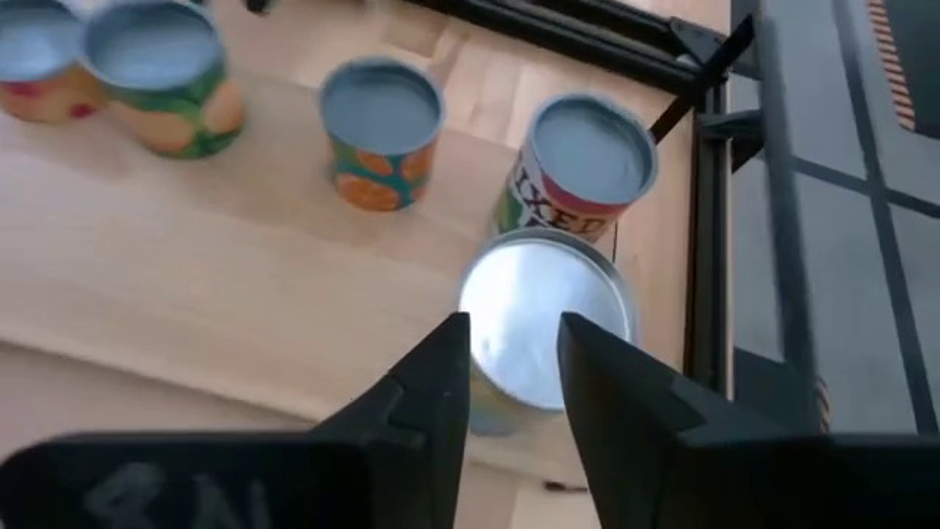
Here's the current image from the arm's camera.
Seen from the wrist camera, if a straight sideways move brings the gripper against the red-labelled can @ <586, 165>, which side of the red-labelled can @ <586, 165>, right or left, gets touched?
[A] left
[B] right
A

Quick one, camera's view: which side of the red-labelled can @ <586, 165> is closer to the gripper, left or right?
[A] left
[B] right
A

